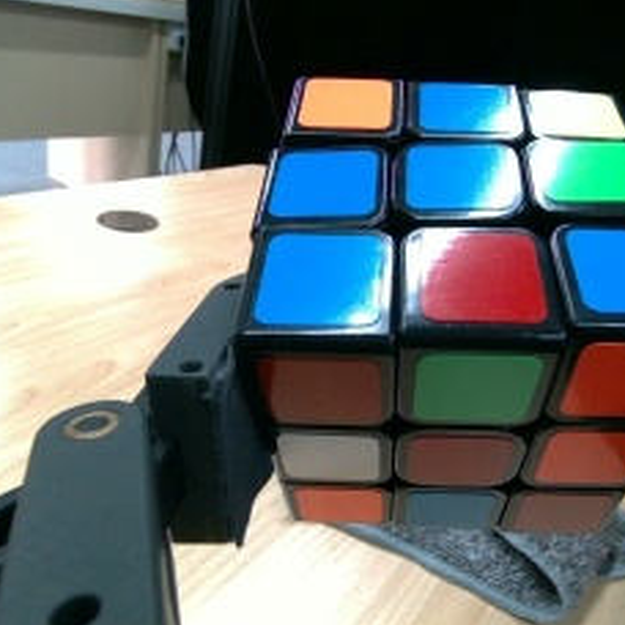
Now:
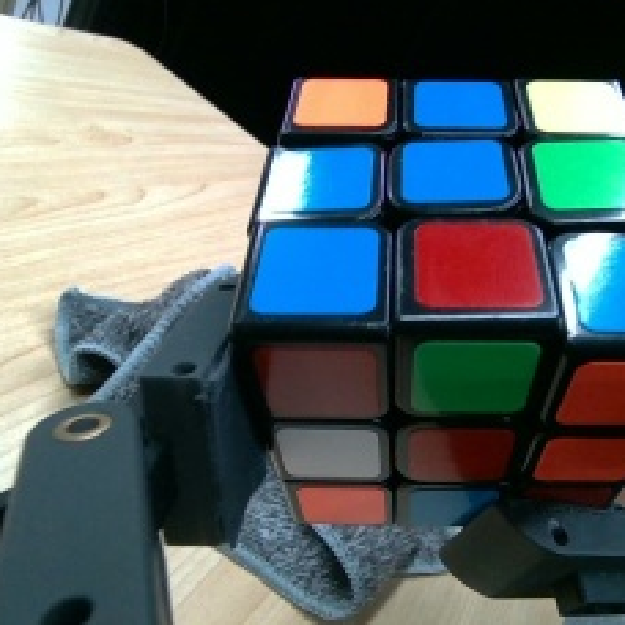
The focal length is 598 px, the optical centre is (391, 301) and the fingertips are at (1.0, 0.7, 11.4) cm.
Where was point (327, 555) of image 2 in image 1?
[530, 566]
